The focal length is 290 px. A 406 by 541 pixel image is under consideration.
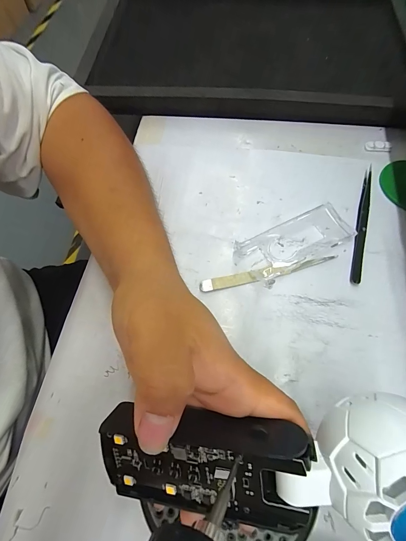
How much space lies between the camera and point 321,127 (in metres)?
0.344

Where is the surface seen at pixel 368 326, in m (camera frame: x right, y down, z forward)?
(0.136, 0.046, 0.238)

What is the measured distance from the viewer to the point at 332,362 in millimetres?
226

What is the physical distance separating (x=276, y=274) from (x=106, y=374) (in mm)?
166

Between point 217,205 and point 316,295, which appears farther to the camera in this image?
point 217,205

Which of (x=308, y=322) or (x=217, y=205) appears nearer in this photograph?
(x=308, y=322)

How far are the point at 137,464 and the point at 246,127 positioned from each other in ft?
1.140

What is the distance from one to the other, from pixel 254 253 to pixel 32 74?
0.806 ft

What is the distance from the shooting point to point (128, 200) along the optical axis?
0.218 meters

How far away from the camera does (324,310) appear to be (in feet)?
0.802

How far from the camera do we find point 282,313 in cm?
24.5

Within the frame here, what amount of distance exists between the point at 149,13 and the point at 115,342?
633mm

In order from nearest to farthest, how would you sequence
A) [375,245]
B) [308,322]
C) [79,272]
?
1. [308,322]
2. [375,245]
3. [79,272]

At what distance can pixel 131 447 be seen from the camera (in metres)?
0.153

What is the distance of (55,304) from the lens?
1.519ft

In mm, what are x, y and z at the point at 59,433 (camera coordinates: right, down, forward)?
(-105, 120, 212)

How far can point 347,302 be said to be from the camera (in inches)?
9.78

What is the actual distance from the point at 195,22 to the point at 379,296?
23.44 inches

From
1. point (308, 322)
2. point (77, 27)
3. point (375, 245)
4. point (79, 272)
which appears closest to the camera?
point (308, 322)

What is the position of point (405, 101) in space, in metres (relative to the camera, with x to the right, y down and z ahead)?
(0.218, -0.183, 0.312)

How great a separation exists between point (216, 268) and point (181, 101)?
0.674 feet

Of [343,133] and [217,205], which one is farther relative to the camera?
[343,133]

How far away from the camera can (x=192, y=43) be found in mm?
594
